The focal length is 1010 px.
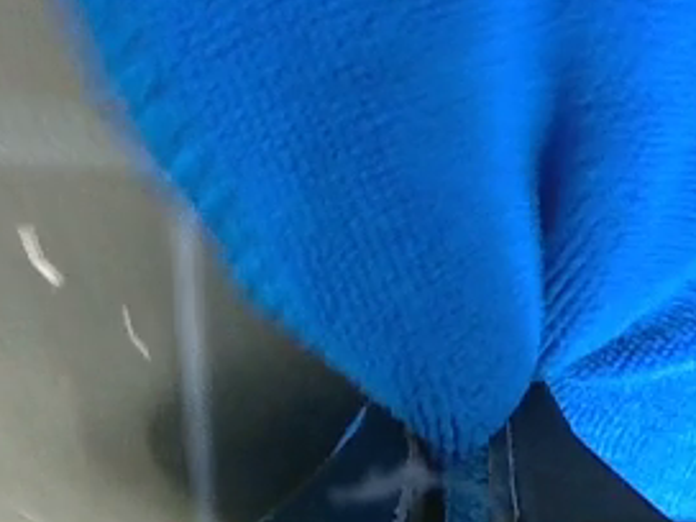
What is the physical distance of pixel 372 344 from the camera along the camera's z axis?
114mm

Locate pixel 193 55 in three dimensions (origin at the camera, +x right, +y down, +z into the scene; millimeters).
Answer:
(-16, -22, 110)

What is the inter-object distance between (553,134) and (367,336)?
0.03m

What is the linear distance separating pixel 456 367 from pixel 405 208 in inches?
0.73

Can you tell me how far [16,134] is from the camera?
130 mm

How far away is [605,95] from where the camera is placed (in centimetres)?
11.1

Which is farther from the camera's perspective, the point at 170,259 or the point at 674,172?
the point at 170,259

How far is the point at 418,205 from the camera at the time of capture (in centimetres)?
11.1

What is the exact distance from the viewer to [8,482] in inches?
6.86

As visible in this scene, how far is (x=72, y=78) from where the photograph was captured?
12.4 cm

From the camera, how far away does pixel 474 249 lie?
112 millimetres

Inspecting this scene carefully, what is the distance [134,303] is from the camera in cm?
14.8

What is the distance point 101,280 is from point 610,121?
7.4 cm

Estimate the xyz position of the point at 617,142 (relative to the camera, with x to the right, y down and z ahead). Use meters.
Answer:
(0.031, -0.014, 0.114)

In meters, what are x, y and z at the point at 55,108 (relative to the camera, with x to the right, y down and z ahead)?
(-0.035, -0.018, 0.127)

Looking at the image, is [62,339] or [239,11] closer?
[239,11]

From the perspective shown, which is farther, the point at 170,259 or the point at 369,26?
the point at 170,259

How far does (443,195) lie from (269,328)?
0.161 feet

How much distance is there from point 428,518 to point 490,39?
1.96 inches

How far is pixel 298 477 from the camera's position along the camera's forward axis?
0.17 m
